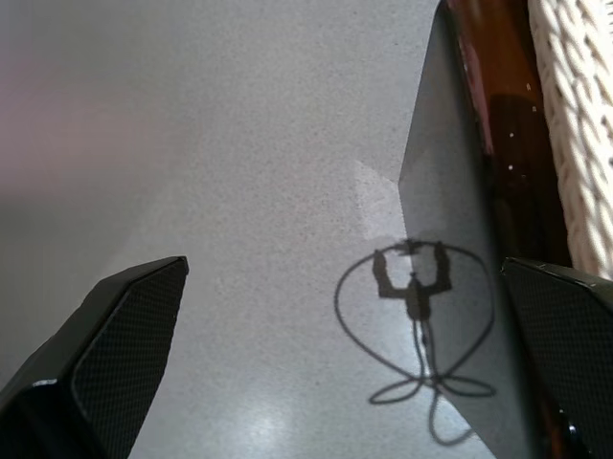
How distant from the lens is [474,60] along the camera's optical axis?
0.579 ft

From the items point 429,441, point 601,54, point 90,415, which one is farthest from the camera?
point 429,441

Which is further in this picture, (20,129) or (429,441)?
(20,129)

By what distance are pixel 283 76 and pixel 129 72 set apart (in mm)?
366

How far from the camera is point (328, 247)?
22.35 inches

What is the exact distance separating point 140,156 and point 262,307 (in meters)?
0.396

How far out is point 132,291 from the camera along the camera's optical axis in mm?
82

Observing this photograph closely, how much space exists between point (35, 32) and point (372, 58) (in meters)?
0.876

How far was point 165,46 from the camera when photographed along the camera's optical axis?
74.1 cm

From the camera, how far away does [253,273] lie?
60.4 centimetres

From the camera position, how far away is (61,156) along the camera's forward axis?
819mm

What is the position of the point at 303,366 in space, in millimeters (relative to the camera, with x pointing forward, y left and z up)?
(559, 1, -201)

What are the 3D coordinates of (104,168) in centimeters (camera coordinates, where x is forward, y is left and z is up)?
(76.4, 40.9, 13.1)

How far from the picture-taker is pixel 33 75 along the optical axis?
90.0cm

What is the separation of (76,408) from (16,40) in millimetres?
1238

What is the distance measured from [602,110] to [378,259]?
43.8 centimetres

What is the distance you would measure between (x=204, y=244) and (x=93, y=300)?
1.908 ft

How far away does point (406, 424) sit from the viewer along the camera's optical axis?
1.630 feet

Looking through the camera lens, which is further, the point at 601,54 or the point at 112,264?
the point at 112,264

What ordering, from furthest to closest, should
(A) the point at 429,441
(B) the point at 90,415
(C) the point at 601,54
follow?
(A) the point at 429,441 > (C) the point at 601,54 > (B) the point at 90,415

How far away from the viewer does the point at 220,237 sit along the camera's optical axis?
25.03 inches

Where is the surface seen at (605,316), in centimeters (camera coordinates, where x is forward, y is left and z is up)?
(6.8, -5.6, -1.5)

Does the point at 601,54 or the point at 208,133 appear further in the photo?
the point at 208,133
